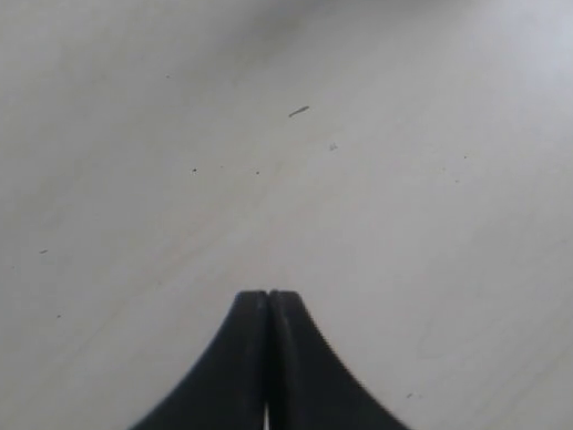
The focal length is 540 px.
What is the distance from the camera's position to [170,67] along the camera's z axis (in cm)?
34.2

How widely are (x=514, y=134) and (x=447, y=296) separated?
106mm

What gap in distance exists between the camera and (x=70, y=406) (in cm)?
26.3

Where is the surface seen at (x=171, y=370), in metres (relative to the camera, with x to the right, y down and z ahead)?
(-0.056, 0.075, 0.268)

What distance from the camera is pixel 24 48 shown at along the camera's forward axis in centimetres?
35.0

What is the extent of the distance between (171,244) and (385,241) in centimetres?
11.4

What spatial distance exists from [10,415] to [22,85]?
19.5 centimetres

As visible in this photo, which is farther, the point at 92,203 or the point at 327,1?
the point at 327,1

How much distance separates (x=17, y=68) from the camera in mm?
344

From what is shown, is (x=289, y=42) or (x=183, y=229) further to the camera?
(x=289, y=42)

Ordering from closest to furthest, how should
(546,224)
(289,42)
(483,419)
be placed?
(483,419) < (546,224) < (289,42)

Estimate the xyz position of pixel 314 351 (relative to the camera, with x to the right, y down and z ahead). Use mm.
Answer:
(5, 22, 91)

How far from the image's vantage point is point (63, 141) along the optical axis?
321 mm

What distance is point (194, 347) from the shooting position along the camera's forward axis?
272 mm

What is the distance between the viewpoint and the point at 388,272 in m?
0.28

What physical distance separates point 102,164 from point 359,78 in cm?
16.3

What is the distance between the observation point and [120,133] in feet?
1.06

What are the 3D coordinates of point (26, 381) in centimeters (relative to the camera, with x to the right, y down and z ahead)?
(-12.6, 8.1, 26.7)

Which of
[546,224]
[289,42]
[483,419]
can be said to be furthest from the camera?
[289,42]

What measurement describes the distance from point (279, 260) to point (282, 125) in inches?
3.31

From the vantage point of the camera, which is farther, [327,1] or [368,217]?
[327,1]

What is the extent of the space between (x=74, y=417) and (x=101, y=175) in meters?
0.13

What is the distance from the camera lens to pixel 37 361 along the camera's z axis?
27.1 cm
